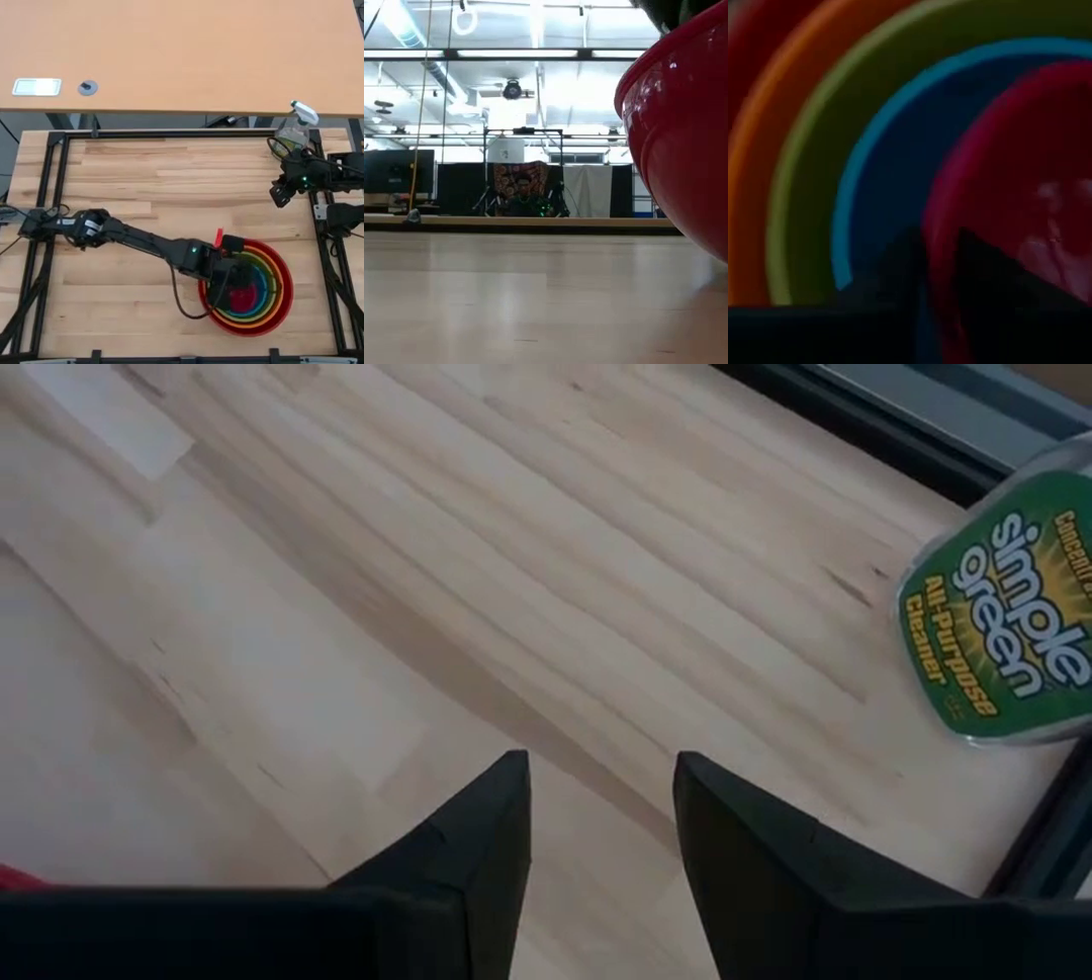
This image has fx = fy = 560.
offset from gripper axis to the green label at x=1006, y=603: right: 0.176 m, up: 0.004 m
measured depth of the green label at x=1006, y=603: 0.224 m
